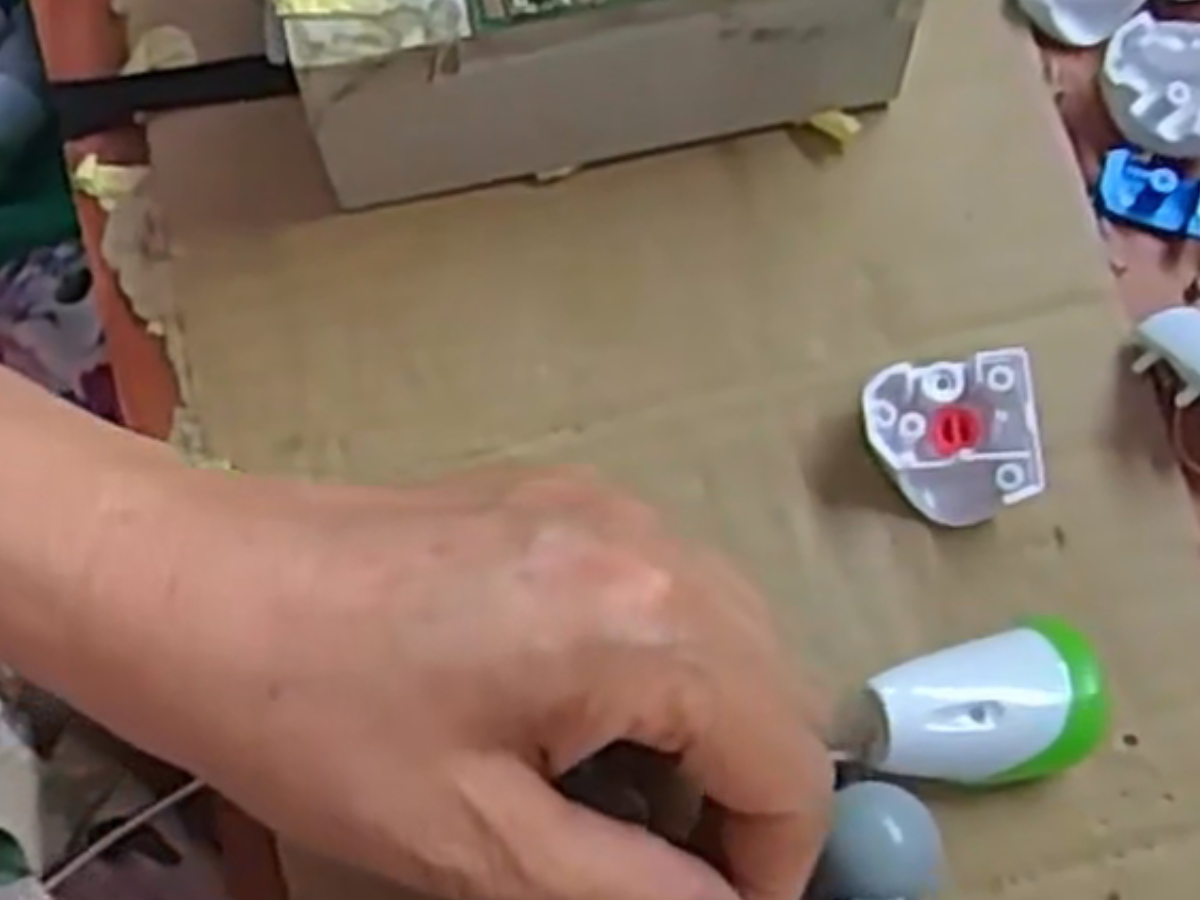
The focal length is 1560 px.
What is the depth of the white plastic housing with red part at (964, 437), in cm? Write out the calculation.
Edges: (865, 440), (1037, 414)
Physical size ~ 3.5 cm
Size in pixels = sqrt((1037 - 865)**2 + (440 - 414)**2) = 174 px
Depth = focal length * physical size / size in pixels = 1560 * 3.5 / 174 = 31.4 cm
